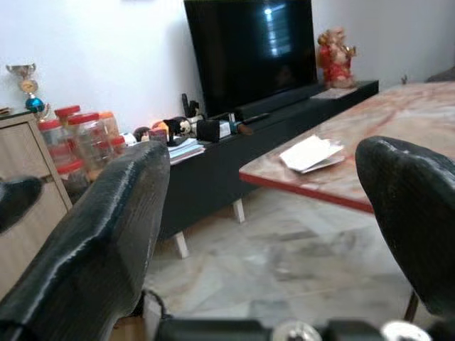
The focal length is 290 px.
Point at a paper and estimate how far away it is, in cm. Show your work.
Location: (306, 154)
Opposite edges: (286, 164), (330, 141)
Apparent span = sqrt((330 - 286)^2 + (164 - 141)^2) = 50 px
Actual span ≈ 9.5 cm
Distance = focal length * actual span / apparent span = 290 * 9.5 / 50 = 55.1 cm
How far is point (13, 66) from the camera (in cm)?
113.5
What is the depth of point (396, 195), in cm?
7.7
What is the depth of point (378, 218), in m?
0.090
